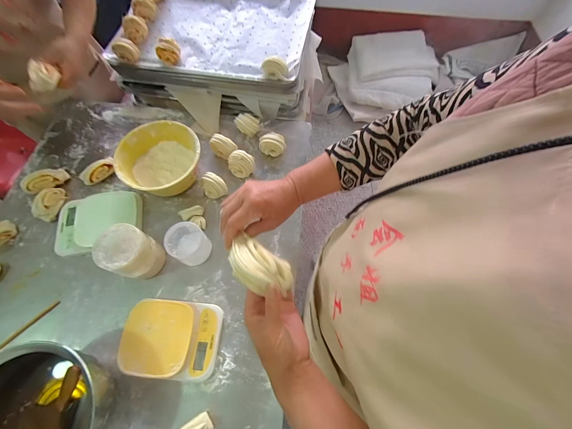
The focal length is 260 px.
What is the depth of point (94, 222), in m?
0.623
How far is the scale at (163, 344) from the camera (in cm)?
54.5
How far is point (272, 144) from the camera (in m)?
0.713
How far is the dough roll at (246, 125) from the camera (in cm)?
77.0
